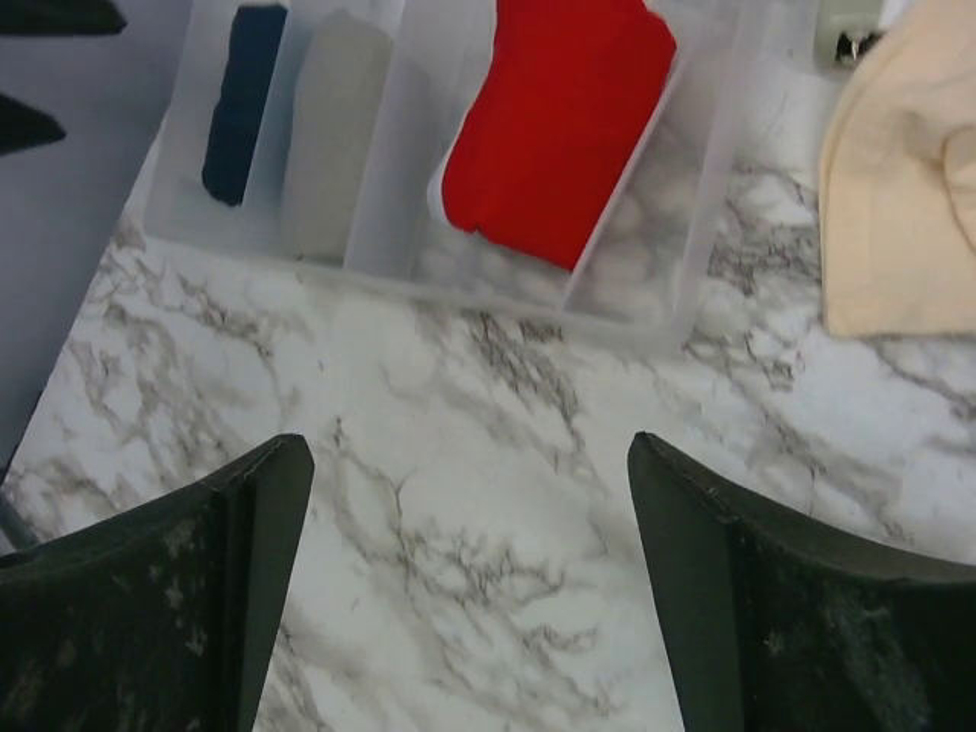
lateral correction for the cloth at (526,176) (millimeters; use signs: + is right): +20
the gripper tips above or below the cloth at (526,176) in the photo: below
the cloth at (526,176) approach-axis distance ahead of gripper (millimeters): 135
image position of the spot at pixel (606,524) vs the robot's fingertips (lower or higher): lower
